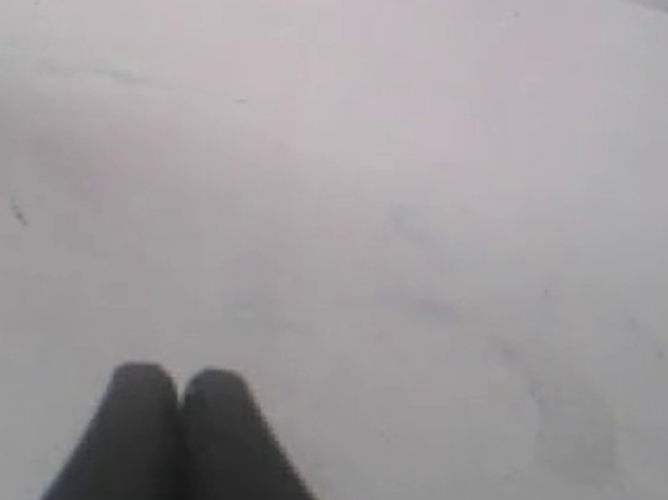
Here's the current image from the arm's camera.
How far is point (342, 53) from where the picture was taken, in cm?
57.8 centimetres
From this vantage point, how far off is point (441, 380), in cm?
40.8 centimetres
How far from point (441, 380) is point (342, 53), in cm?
22.3 centimetres
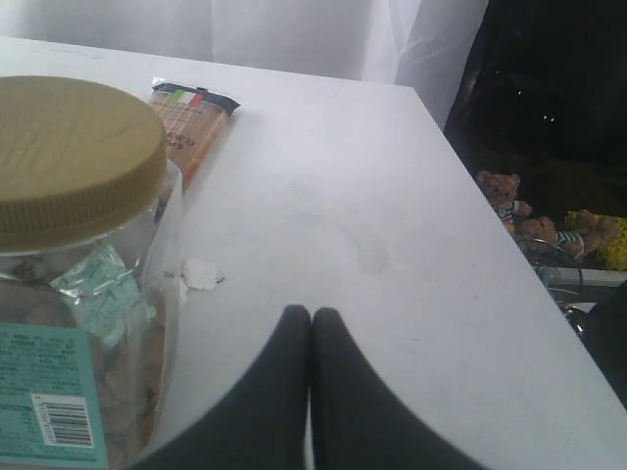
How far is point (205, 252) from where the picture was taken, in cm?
35.4 centimetres
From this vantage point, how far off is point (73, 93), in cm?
19.6 centimetres
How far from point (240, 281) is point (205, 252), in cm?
4.0 centimetres
